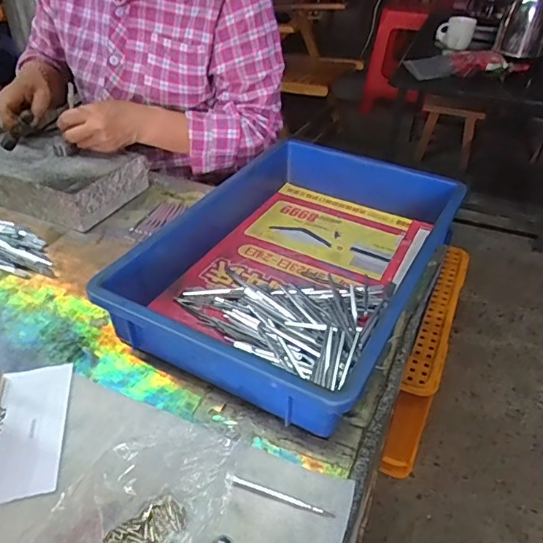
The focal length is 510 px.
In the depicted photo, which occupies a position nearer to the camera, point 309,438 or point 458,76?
point 309,438

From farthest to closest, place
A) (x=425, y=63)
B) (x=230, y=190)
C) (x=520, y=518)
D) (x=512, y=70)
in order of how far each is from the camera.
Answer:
(x=425, y=63)
(x=512, y=70)
(x=520, y=518)
(x=230, y=190)

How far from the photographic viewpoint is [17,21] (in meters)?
1.440

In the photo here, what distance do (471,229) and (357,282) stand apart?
1122mm

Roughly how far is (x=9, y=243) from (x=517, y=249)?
4.470ft

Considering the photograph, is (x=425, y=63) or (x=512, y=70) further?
(x=425, y=63)

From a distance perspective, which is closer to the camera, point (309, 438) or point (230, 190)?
point (309, 438)

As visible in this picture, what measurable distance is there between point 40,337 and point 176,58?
18.43 inches

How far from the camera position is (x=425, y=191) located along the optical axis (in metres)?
0.704

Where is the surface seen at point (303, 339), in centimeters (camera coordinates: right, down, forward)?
(3.3, 6.9, 52.3)

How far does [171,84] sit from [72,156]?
0.622ft

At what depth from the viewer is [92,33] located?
820 millimetres

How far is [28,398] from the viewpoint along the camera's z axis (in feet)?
1.594

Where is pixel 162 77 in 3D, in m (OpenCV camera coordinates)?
(-0.171, -0.303, 0.796)

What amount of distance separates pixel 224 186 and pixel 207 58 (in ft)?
0.711

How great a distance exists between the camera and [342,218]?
2.422 ft

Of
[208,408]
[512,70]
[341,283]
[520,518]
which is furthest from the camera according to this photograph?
[512,70]

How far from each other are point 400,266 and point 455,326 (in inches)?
28.68

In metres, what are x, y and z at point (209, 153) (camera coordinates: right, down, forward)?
(-0.099, -0.187, 0.809)

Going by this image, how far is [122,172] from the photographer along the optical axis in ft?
2.456

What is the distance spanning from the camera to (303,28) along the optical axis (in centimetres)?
201.1

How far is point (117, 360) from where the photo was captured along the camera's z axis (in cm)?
52.7

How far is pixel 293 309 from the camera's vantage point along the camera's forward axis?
0.556 m
